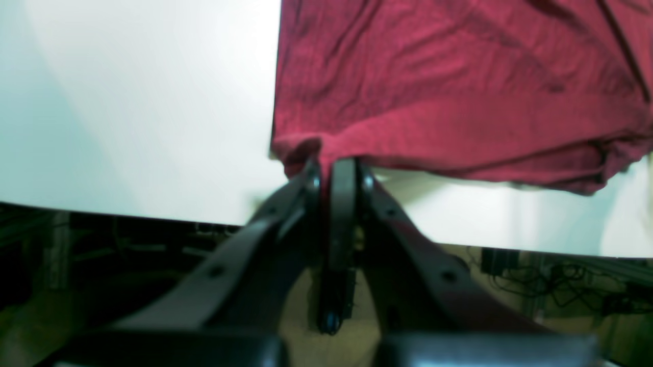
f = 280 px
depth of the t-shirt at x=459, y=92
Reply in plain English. The t-shirt at x=459, y=92 is at a depth of 24.3 centimetres.
